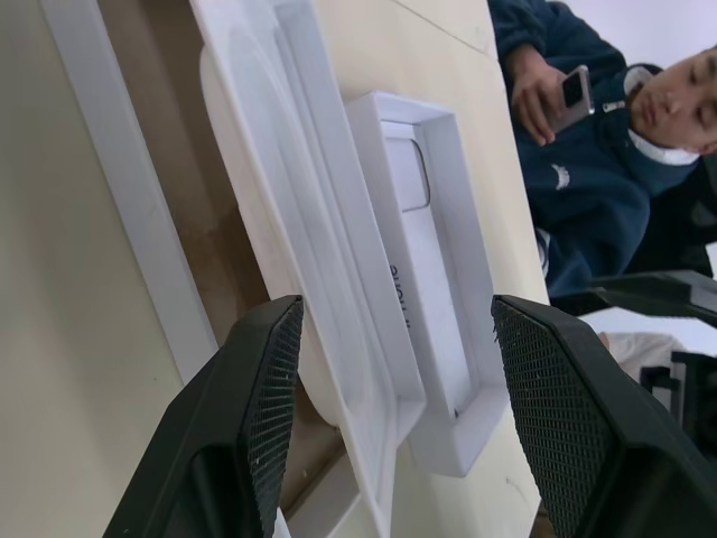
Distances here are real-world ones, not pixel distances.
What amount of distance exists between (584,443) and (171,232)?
0.360ft

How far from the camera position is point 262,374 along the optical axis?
7.0 cm

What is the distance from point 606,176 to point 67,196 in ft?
2.98

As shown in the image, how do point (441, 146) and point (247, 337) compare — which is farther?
point (441, 146)

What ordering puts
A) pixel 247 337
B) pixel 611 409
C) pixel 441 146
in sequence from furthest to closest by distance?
pixel 441 146
pixel 247 337
pixel 611 409

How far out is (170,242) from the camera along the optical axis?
12.3 centimetres

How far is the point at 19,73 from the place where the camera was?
4.13 inches

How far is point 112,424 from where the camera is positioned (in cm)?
11.0

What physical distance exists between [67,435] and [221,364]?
58 millimetres

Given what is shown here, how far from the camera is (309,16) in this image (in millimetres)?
166

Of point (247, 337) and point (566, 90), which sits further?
point (566, 90)

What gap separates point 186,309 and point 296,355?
38 millimetres

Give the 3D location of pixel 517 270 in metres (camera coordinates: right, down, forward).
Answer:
(0.150, 0.000, 0.413)

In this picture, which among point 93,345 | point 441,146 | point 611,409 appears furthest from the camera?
point 441,146

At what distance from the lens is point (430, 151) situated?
27.6 cm

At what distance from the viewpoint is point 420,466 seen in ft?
0.72

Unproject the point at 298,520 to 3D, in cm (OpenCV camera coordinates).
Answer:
(-2.0, 8.5, 14.8)

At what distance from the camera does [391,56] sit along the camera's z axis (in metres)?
0.27

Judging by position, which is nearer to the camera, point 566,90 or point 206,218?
point 206,218

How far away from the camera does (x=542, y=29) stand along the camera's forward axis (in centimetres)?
82.8

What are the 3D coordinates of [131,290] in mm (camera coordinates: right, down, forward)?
(-61, 6, 118)

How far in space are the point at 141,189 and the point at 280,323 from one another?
0.200ft

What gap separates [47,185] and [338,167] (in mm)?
101
